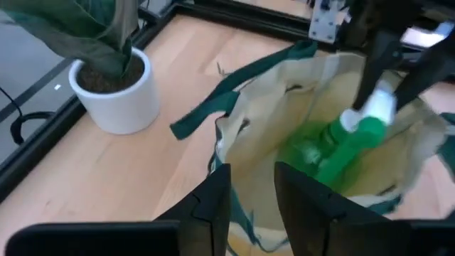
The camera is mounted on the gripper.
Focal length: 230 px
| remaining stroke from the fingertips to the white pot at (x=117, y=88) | 17.1 cm |
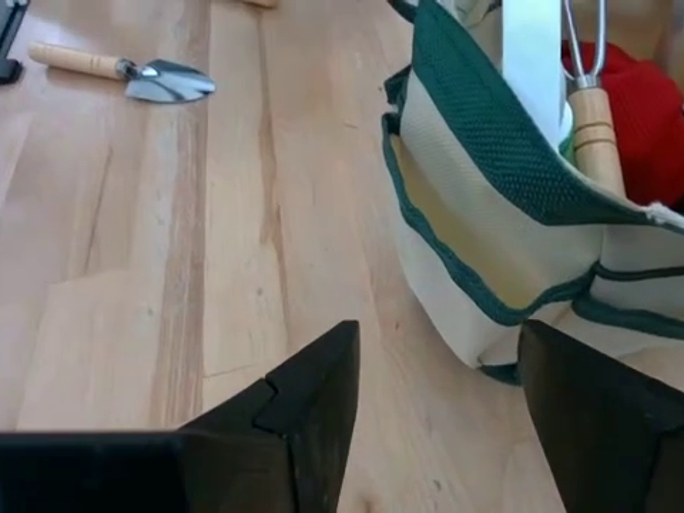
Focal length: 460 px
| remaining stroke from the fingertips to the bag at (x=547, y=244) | 2.1 cm |
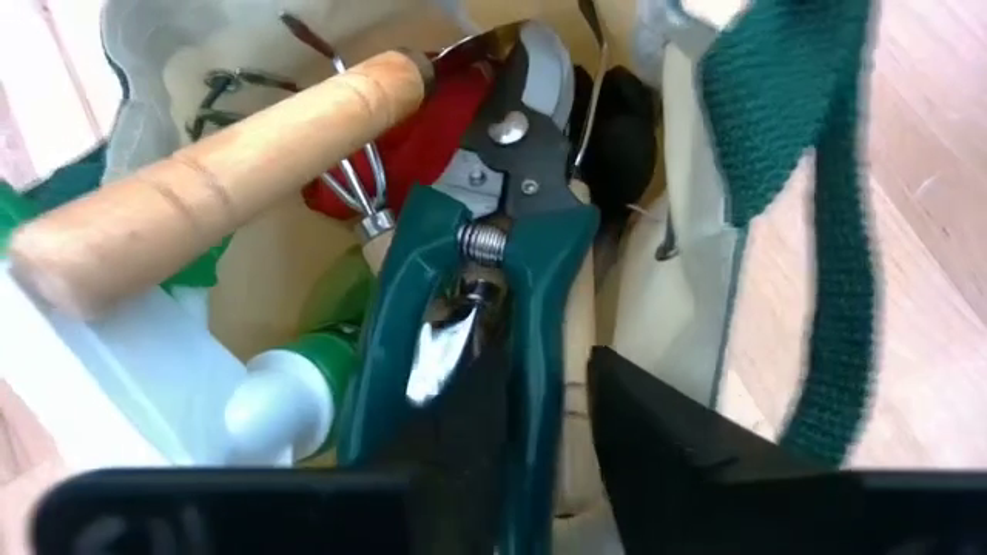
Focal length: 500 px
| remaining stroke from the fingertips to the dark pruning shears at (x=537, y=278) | 0.7 cm |
